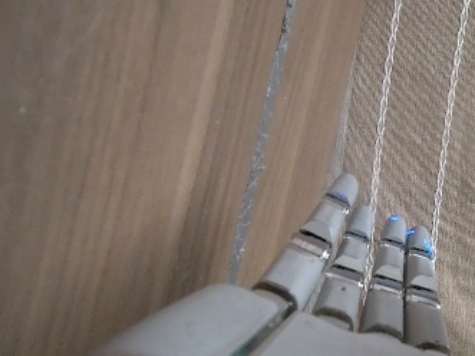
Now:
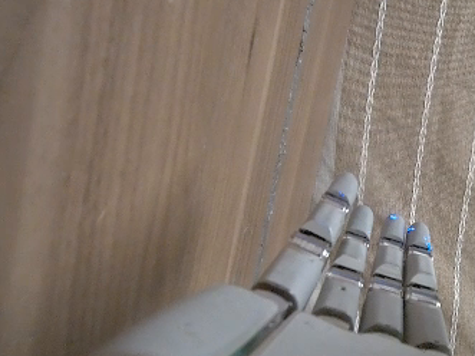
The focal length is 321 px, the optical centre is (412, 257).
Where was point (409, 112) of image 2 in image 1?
[427, 132]
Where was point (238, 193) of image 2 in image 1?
[162, 216]
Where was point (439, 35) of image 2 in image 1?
[460, 45]
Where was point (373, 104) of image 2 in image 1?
[385, 124]
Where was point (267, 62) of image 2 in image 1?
[217, 15]
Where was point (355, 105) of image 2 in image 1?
[364, 126]
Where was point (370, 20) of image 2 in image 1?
[382, 33]
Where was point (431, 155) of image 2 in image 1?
[454, 180]
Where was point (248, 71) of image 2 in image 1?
[170, 9]
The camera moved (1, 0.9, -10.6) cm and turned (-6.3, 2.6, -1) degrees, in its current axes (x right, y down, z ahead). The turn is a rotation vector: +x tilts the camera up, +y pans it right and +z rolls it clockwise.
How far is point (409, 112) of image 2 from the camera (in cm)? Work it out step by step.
In image 1: (427, 132)
Lens distortion: small, but non-square pixels can throw off triangulation
Depth by eye ≈ 59.2 cm
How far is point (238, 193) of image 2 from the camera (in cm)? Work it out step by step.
In image 1: (162, 216)
Lens distortion: small, but non-square pixels can throw off triangulation
Depth by eye ≈ 25.1 cm
